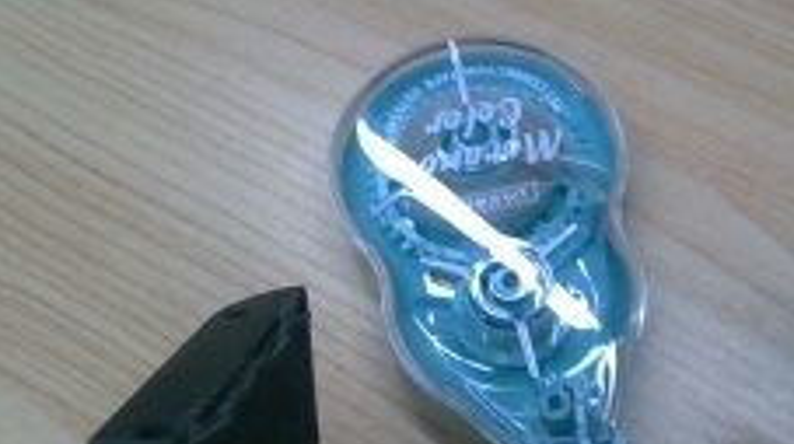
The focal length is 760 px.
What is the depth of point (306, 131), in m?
0.154
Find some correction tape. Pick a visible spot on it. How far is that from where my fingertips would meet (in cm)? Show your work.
Where the fingertips would meet: at (569, 320), depth ≈ 11.2 cm
Correction tape: at (477, 131), depth ≈ 13.7 cm
Forward = object depth − fingertip depth = 13.7 − 11.2 = 2.5 cm
Right of the fingertips ≈ -1.5 cm
Down from the fingertips ≈ -3.2 cm
Distance = √(forward² + right² + down²) = √(2.5² + (-1.5)² + (-3.2)²) = 4.3 cm
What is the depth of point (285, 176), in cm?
14.9
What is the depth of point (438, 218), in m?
0.129
